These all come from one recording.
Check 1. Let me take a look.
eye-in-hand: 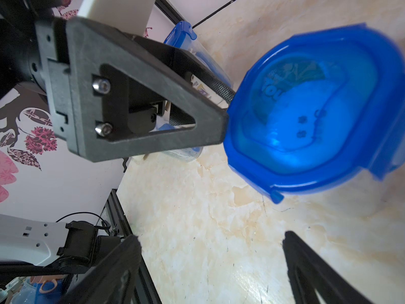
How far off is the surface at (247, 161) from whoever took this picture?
0.101 m
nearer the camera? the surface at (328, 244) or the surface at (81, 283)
the surface at (81, 283)
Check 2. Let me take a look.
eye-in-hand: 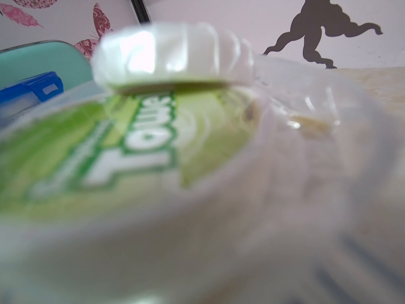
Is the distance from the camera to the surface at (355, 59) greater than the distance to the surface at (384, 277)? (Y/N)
Y
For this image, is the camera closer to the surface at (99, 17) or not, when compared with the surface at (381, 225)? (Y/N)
N
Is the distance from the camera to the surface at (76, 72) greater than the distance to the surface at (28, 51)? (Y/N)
Y
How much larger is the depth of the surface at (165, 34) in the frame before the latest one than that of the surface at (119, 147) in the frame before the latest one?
0.634 m
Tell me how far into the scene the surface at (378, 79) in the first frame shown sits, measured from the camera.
0.069 m
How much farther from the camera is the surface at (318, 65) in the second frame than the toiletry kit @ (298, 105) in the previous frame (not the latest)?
0.307 m
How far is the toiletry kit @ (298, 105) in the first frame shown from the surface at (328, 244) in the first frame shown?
0.158 m
